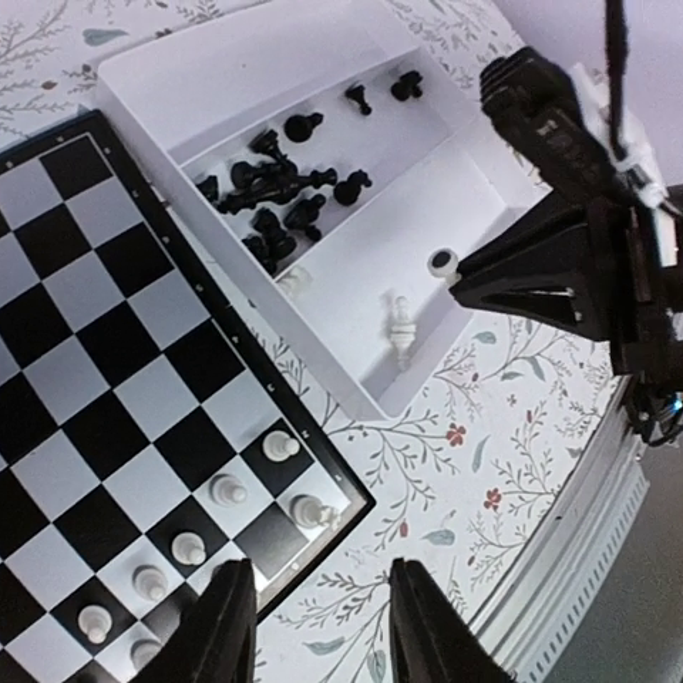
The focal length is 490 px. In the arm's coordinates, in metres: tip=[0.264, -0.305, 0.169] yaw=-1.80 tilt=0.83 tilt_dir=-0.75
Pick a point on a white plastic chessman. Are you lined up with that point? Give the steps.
White plastic chessman: at (96, 622)
Where the gripper would land if it went straight down: (181, 507)
Error right in the picture ≈ -0.044 m
Error up in the picture ≈ -0.058 m
Picture right, in the arm's axes = (cos(yaw), sin(yaw)) = (cos(-1.80), sin(-1.80)) = (-0.227, -0.974)
Picture up, in the arm's axes = (-sin(yaw), cos(yaw)) = (0.974, -0.227)
Move = error right * picture right + error up * picture up = -0.044 * (-0.227, -0.974) + (-0.058) * (0.974, -0.227) = (-0.047, 0.056) m
New position = tip + move = (0.264, -0.305) + (-0.047, 0.056) = (0.217, -0.249) m
Distance to move = sqrt((-0.047)^2 + 0.056^2) = 0.073 m
Lined up (within 0.02 m)? 0.073 >= 0.02, so no
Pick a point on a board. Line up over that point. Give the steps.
Board: at (67, 376)
Where the gripper would land if it went straight down: (181, 507)
Error right in the picture ≈ -0.059 m
Error up in the picture ≈ 0.059 m
Picture right, in the arm's axes = (cos(yaw), sin(yaw)) = (cos(-1.80), sin(-1.80)) = (-0.227, -0.974)
Picture up, in the arm's axes = (-sin(yaw), cos(yaw)) = (0.974, -0.227)
Move = error right * picture right + error up * picture up = -0.059 * (-0.227, -0.974) + 0.059 * (0.974, -0.227) = (0.071, 0.044) m
New position = tip + move = (0.264, -0.305) + (0.071, 0.044) = (0.335, -0.261) m
Distance to move = sqrt(0.071^2 + 0.044^2) = 0.084 m
Lined up already (within 0.02 m)? 0.084 >= 0.02, so no
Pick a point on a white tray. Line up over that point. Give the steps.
White tray: at (194, 93)
Where the gripper would land if it went straight down: (181, 507)
Error right in the picture ≈ -0.013 m (as if seen from straight overhead; perspective puts the point's pixel right of the landing spot)
Error up in the picture ≈ 0.251 m
Picture right, in the arm's axes = (cos(yaw), sin(yaw)) = (cos(-1.80), sin(-1.80)) = (-0.227, -0.974)
Picture up, in the arm's axes = (-sin(yaw), cos(yaw)) = (0.974, -0.227)
Move = error right * picture right + error up * picture up = -0.013 * (-0.227, -0.974) + 0.251 * (0.974, -0.227) = (0.247, -0.044) m
New position = tip + move = (0.264, -0.305) + (0.247, -0.044) = (0.511, -0.349) m
Distance to move = sqrt(0.247^2 + (-0.044)^2) = 0.251 m
Lined up already (within 0.02 m)? 0.251 >= 0.02, so no
